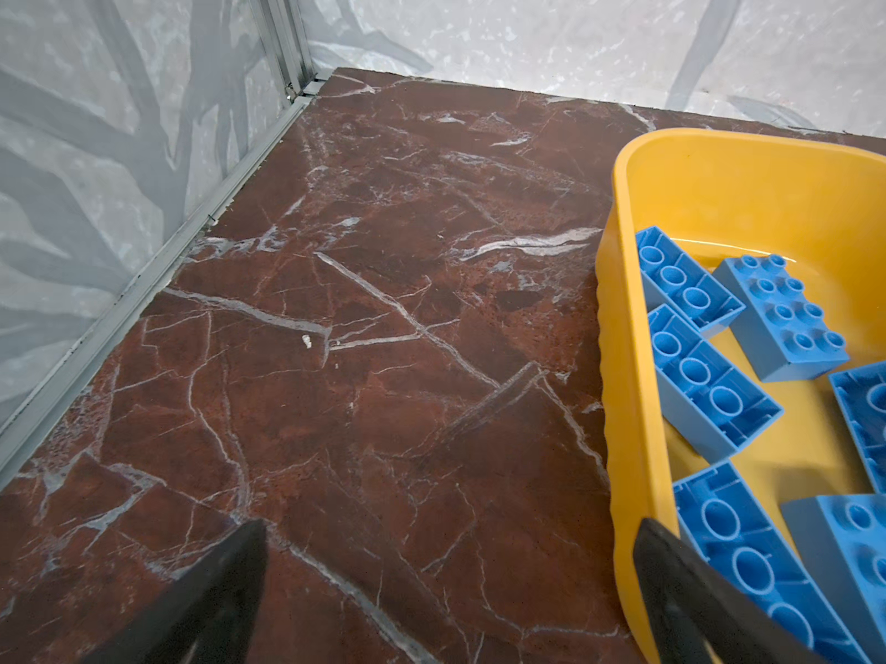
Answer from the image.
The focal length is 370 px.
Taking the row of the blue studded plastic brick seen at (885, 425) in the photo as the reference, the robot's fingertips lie below it.
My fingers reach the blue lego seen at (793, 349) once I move 7 inches right, 0 inches up and 4 inches forward.
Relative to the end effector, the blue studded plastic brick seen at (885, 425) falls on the right.
